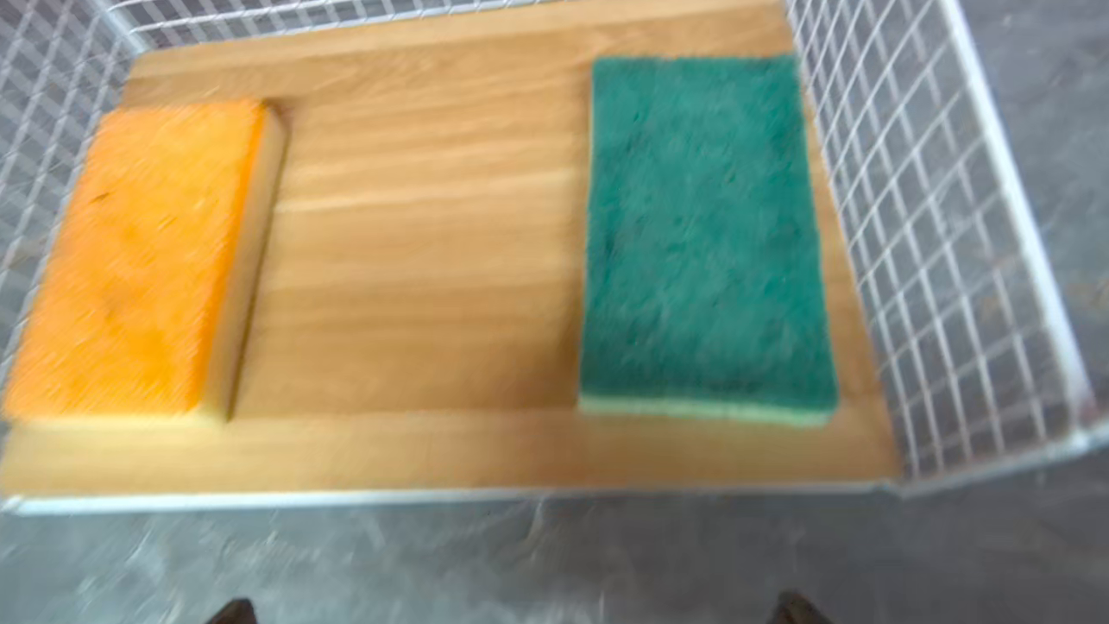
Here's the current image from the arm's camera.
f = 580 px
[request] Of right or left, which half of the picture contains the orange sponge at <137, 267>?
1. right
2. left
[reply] 2
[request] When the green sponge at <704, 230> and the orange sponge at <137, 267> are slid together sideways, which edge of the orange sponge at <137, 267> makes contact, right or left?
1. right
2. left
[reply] 1
